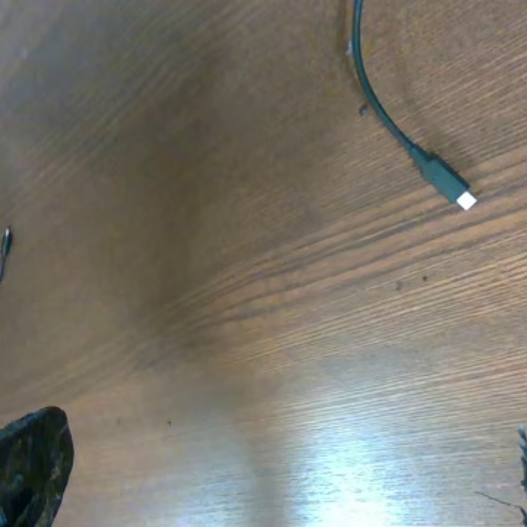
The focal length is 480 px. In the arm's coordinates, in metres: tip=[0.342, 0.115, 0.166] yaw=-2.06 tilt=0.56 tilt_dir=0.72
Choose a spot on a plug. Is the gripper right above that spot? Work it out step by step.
Plug: pixel (442, 176)
Spot straight below the gripper: (479, 263)
Offset right in the picture ~ -0.019 m
Offset up in the picture ~ 0.043 m
Picture right, in the arm's axes = (cos(yaw), sin(yaw)) = (cos(-2.06), sin(-2.06)) = (-0.470, -0.883)
Picture up, in the arm's axes = (-sin(yaw), cos(yaw)) = (0.883, -0.470)
Move = offset right * picture right + offset up * picture up = -0.019 * (-0.470, -0.883) + 0.043 * (0.883, -0.470) = (0.047, -0.003) m
Target = tip + move = (0.342, 0.115) + (0.047, -0.003) = (0.389, 0.112) m
Distance to move = sqrt(0.047**2 + (-0.003)**2) = 0.047 m
Lined up (within 0.02 m)? 0.047 >= 0.02, so no
